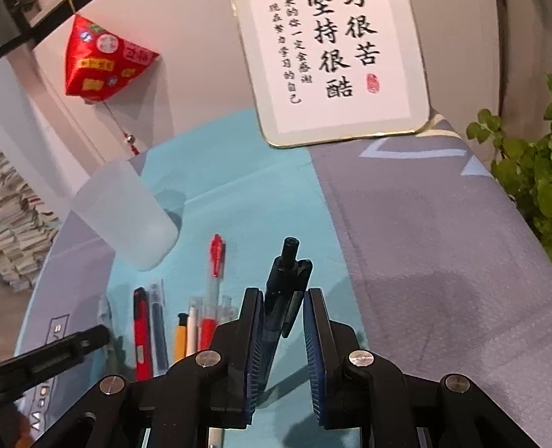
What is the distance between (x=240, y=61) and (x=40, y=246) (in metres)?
1.096

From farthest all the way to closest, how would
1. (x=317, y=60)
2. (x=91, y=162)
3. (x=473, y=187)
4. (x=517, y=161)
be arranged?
(x=91, y=162) → (x=517, y=161) → (x=317, y=60) → (x=473, y=187)

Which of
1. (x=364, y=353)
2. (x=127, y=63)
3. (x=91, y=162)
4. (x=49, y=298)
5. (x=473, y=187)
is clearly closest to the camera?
(x=364, y=353)

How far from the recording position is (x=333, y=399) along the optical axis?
0.225ft

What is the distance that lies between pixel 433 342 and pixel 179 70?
0.666m

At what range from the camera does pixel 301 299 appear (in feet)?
0.395

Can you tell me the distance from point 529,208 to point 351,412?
0.524m

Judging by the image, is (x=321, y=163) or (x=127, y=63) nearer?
(x=321, y=163)

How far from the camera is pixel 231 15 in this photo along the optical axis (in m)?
0.527

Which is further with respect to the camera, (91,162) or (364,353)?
(91,162)

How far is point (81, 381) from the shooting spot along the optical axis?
0.239 metres

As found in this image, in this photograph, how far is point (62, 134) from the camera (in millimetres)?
634

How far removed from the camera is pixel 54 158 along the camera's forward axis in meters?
0.665

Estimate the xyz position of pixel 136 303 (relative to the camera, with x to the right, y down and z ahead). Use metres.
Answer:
(-0.131, 0.076, 0.272)

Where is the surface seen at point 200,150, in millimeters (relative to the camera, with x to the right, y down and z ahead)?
(-107, -103, 434)

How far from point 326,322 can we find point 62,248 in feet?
1.518

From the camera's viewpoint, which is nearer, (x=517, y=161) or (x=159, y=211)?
(x=159, y=211)

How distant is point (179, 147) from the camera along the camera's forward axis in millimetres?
468

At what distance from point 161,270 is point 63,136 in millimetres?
593

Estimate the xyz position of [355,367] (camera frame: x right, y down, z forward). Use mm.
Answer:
(20, 37, 74)

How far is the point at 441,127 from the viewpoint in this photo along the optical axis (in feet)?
0.969

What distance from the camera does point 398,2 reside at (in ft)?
0.804

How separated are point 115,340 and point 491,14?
91.4 centimetres
